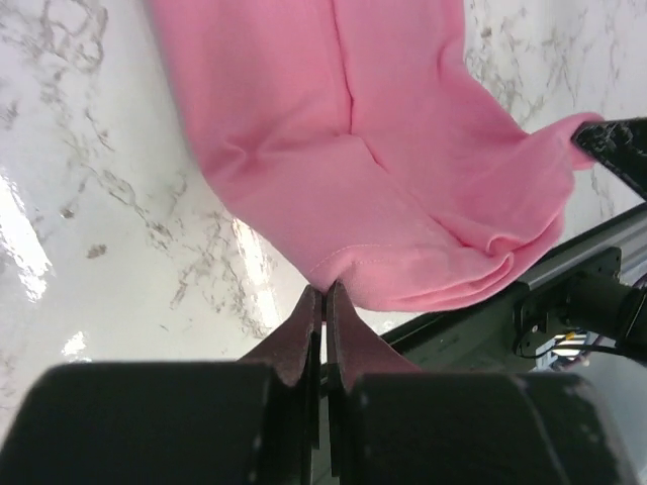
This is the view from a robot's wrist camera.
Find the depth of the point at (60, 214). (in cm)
21.1 cm

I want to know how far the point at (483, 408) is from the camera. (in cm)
3.2 cm

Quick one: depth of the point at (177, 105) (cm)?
22.8 cm

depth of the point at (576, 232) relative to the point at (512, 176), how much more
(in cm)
22.7 cm

